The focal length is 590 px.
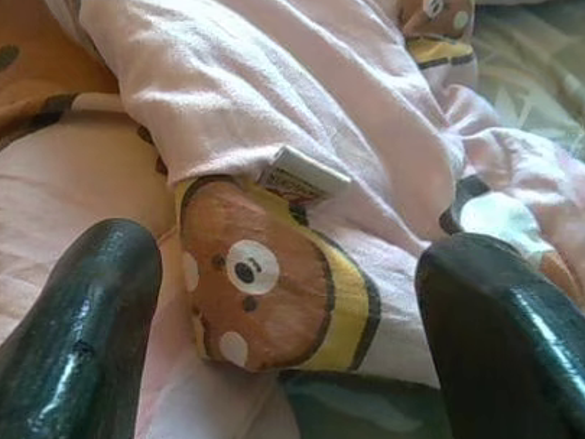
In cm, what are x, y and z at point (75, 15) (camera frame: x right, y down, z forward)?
(-7.7, -7.2, 20.0)

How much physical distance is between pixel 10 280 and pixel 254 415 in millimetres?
78

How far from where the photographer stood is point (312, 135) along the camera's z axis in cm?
17.9

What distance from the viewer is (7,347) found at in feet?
0.212

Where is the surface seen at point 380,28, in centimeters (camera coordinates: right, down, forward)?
(3.8, -8.5, 26.3)

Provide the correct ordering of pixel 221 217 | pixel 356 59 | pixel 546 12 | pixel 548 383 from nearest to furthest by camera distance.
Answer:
pixel 548 383, pixel 221 217, pixel 356 59, pixel 546 12

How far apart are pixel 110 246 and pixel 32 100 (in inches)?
5.71

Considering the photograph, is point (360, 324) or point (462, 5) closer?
point (360, 324)

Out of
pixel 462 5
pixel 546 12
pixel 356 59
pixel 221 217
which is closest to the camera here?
pixel 221 217

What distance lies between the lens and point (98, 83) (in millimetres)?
215

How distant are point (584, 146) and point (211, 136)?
23.1cm

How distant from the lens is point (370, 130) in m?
0.213

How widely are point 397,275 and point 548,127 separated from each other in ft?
0.636

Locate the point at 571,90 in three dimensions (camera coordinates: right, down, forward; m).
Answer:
(0.154, -0.072, 0.338)

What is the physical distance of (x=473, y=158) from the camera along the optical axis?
0.257 m

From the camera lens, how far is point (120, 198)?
0.179 meters

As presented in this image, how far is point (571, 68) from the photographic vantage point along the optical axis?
1.156ft

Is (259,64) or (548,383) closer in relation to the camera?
(548,383)

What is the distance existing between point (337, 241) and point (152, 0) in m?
0.094

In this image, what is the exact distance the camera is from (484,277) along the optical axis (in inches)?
3.32

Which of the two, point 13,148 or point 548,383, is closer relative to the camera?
point 548,383

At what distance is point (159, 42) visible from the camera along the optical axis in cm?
16.6

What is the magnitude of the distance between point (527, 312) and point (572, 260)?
166mm
